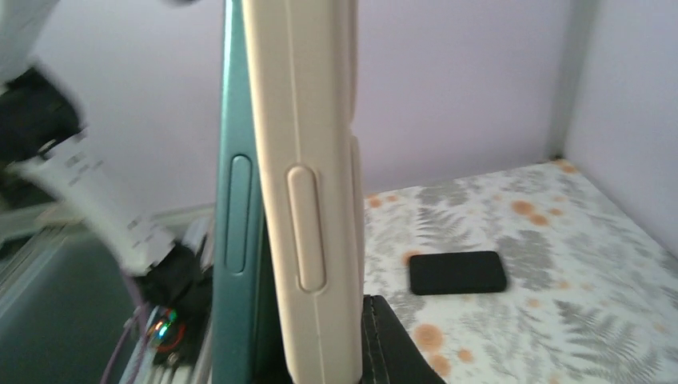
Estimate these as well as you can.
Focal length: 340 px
Taking depth into account, pixel (376, 290) and pixel (456, 169) are 0.394 m apart.
The actual distance between pixel (208, 282) and pixel (121, 183) is close to 0.230 m.
Between pixel (149, 180) and pixel (507, 255), the one lying at greater depth is pixel (149, 180).
